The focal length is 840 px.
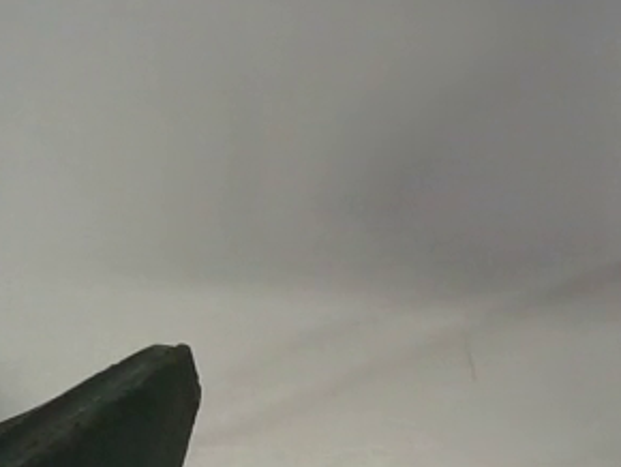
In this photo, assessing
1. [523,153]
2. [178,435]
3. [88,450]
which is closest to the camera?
[88,450]

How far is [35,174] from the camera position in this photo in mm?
206

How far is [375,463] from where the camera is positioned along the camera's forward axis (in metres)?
0.200

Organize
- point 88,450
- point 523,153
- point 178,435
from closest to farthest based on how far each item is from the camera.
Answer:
point 88,450 < point 178,435 < point 523,153

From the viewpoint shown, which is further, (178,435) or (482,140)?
(482,140)

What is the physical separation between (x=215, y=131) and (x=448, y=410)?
8.5cm

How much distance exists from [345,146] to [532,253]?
0.163ft

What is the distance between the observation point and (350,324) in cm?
19.9

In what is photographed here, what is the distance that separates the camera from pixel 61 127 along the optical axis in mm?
205

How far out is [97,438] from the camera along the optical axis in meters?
0.113

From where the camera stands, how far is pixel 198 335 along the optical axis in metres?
0.204

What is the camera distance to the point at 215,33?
0.198 m

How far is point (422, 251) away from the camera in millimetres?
195

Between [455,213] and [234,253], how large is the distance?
0.052 m

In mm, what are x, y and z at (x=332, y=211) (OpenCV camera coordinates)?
(6, -5, 197)

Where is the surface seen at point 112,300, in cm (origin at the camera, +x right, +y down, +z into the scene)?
(-4.6, 1.6, 20.6)

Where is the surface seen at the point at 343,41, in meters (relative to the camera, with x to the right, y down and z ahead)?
(0.008, -0.043, 0.194)

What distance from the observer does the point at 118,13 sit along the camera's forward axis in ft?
0.660

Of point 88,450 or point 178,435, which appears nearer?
point 88,450

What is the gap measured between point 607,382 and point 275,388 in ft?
0.259

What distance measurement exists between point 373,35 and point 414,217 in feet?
0.139

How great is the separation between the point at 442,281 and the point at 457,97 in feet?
0.140
